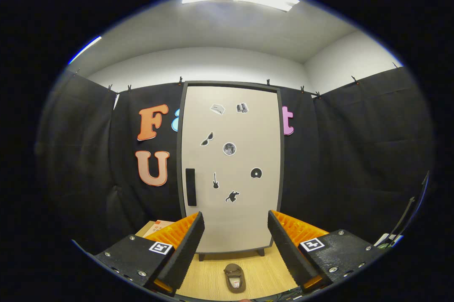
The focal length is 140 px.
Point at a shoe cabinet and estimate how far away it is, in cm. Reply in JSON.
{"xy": [231, 167], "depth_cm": 45.6}
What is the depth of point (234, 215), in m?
0.464
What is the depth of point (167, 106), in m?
0.917
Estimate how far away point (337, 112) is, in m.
0.886
